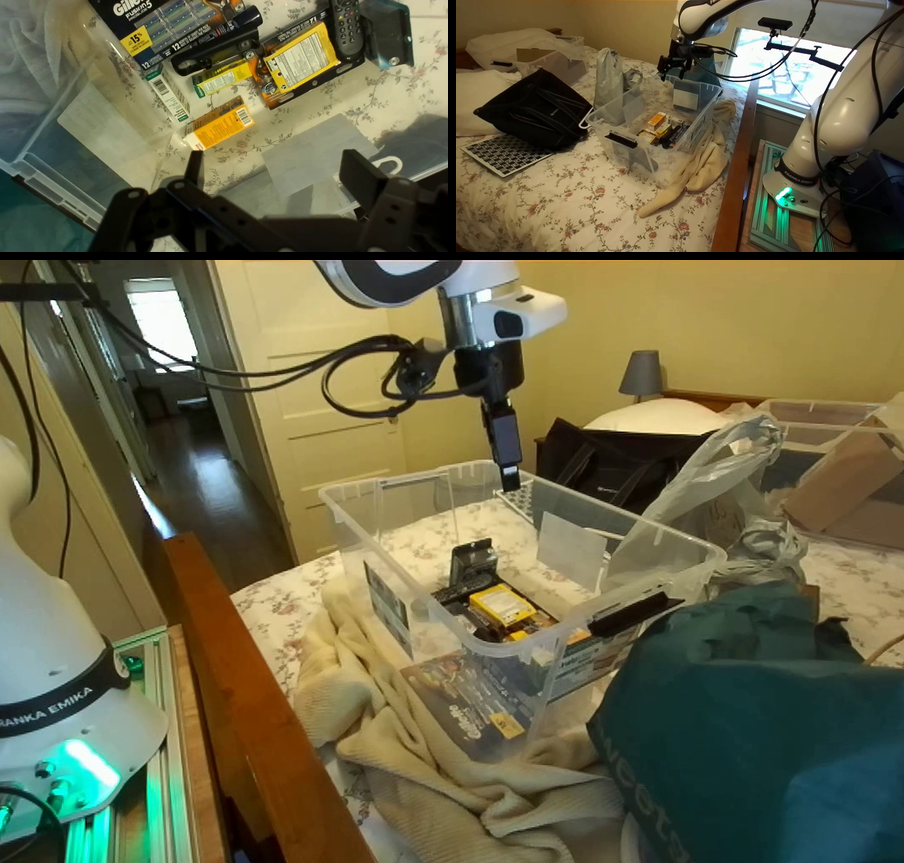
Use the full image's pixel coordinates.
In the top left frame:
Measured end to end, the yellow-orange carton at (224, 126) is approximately 13 cm.
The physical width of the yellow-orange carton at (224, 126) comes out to 6 cm.
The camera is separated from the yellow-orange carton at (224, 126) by 50 cm.
